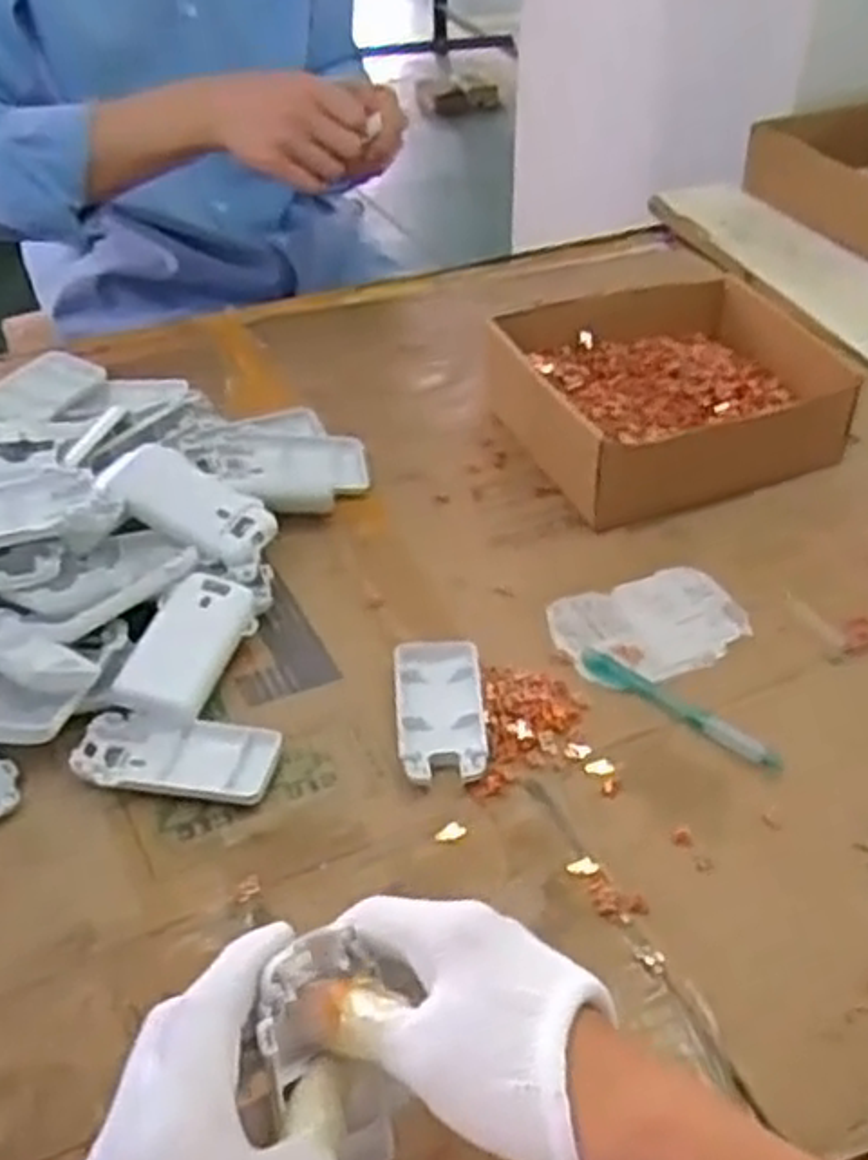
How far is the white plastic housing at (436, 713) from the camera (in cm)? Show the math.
Opposite edges: (419, 641), (428, 784)
Physical size ≈ 7.8 cm
Apparent size = √((428 - 419)² + (784 - 641)²) = 143 px
Focal length ≈ 1140 px
Distance from the camera = focal length · physical size / apparent size = 1140 · 7.8 / 143 = 62.2 cm
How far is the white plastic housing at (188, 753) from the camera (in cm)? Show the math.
Opposite edges: (78, 744), (275, 769)
Physical size ≈ 10.1 cm
Apparent size = √((275 - 78)² + (769 - 744)²) = 199 px
Distance from the camera = focal length · physical size / apparent size = 1140 · 10.1 / 199 = 57.9 cm
